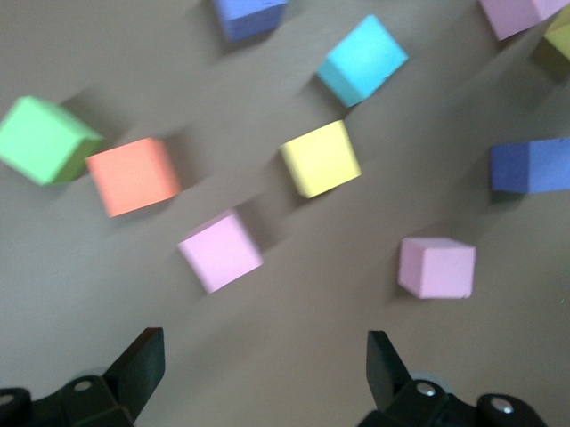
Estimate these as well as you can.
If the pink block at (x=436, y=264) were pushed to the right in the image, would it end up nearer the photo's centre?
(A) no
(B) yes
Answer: (A)
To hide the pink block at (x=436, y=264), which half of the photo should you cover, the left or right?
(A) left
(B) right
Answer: (B)
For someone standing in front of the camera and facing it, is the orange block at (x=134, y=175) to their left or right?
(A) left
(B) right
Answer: (B)
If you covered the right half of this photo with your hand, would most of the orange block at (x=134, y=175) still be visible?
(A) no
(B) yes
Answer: (B)
